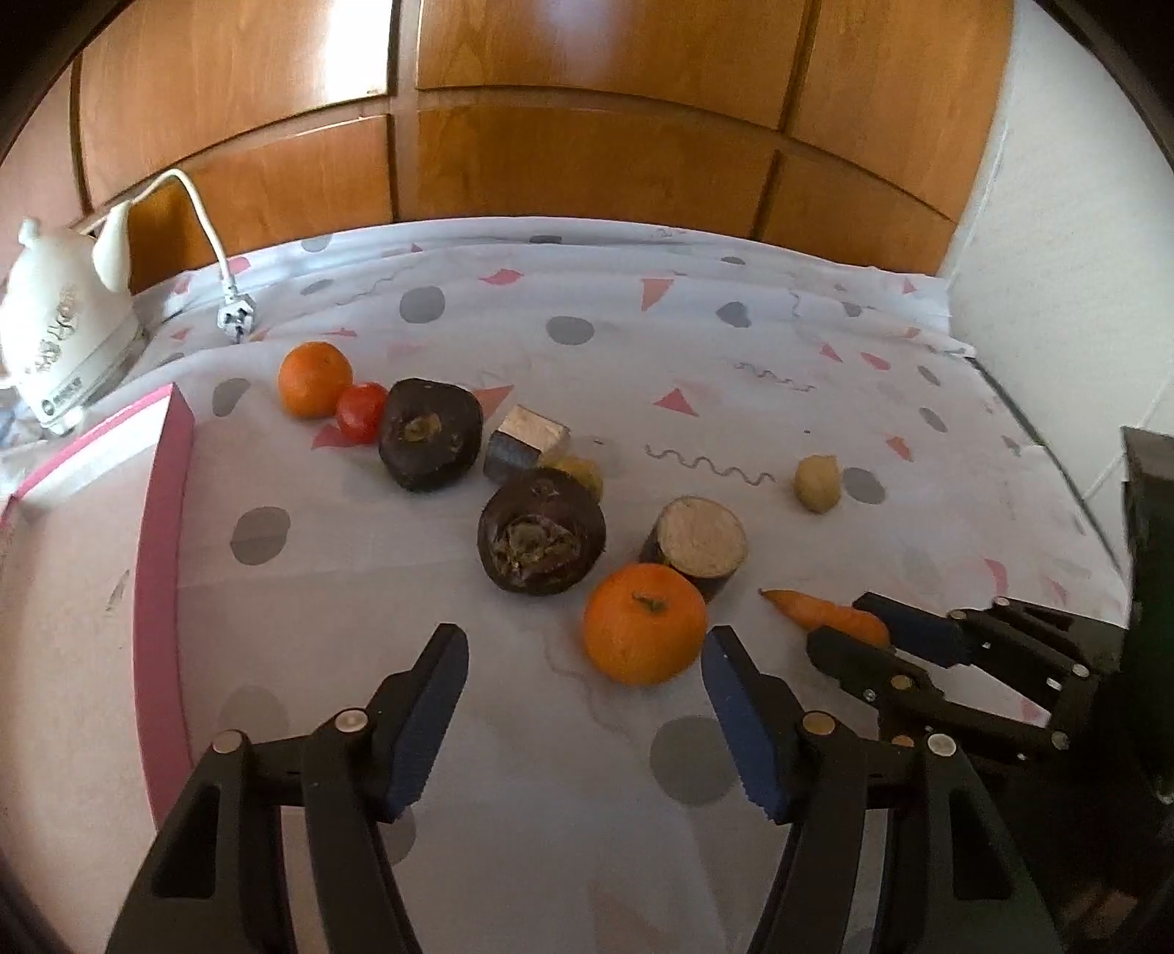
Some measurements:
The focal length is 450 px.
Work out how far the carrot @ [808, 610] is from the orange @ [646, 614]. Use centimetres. 7.8 centimetres.
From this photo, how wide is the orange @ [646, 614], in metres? 0.038 metres.
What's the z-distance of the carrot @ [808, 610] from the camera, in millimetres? 158 millimetres.
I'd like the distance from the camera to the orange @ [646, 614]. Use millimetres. 126 millimetres.
